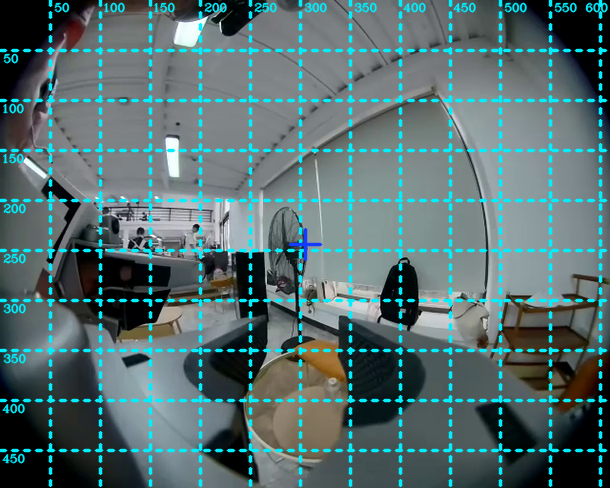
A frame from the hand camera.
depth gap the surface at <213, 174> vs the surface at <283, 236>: 1.37 m
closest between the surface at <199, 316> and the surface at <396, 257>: the surface at <396, 257>
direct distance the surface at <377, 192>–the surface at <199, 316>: 2.95 m
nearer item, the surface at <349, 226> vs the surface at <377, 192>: the surface at <377, 192>
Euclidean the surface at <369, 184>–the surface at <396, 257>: 0.76 m
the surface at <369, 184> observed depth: 1.31 m
